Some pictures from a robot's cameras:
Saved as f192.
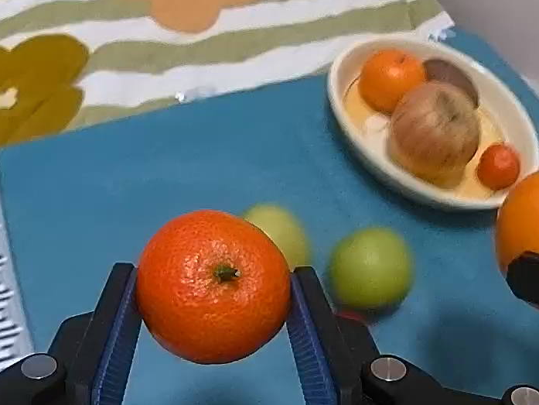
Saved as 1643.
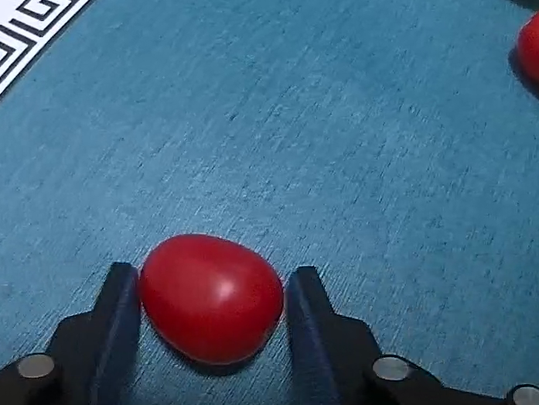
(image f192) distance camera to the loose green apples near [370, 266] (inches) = 10
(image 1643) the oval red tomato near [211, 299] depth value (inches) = 4
